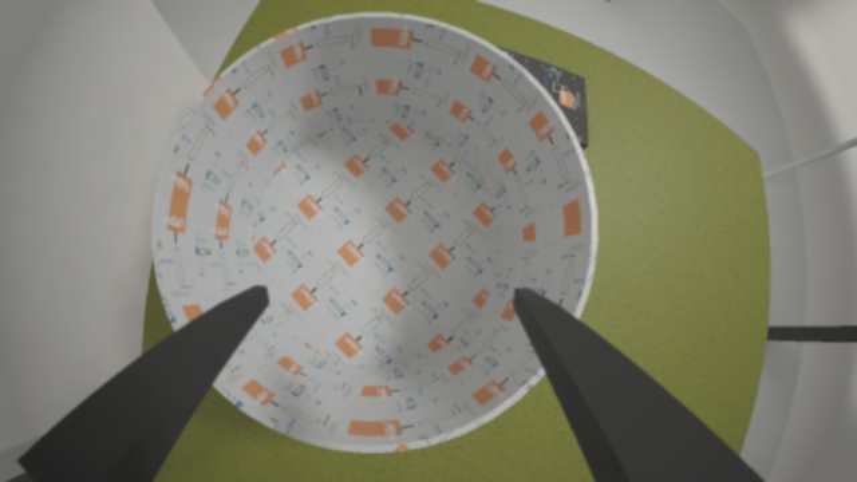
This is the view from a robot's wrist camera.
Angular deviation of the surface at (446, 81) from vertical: 5 degrees
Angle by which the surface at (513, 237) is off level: 82 degrees
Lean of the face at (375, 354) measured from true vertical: 90 degrees
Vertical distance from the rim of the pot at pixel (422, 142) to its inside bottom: 123 millimeters
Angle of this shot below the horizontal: 78 degrees
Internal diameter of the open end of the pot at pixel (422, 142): 241 millimeters
